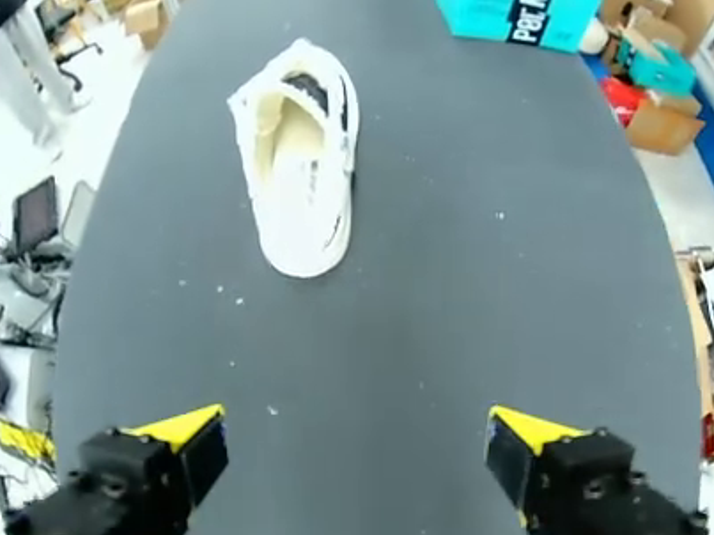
Give the 3D distance separating the spot at (x=342, y=280) and the spot at (x=256, y=29). Answer in a sentence.

The real-world distance between the spot at (x=342, y=280) and the spot at (x=256, y=29) is approximately 430 millimeters.

Which object, the spot at (x=342, y=280) or the spot at (x=256, y=29), has more distance to the camera? Answer in a sentence.

Between the spot at (x=342, y=280) and the spot at (x=256, y=29), the object deeper in the scene is the spot at (x=256, y=29).

Straight-line distance, the spot at (x=380, y=209) to the spot at (x=496, y=195)? Answer in a sentence.

A straight line from the spot at (x=380, y=209) to the spot at (x=496, y=195) would be 120 millimeters long.

I'd like to know which is nearer the camera: the spot at (x=496, y=195) or the spot at (x=80, y=128). Answer in a sentence.

When the spot at (x=496, y=195) and the spot at (x=80, y=128) are compared by distance to the camera, the closer is the spot at (x=496, y=195).

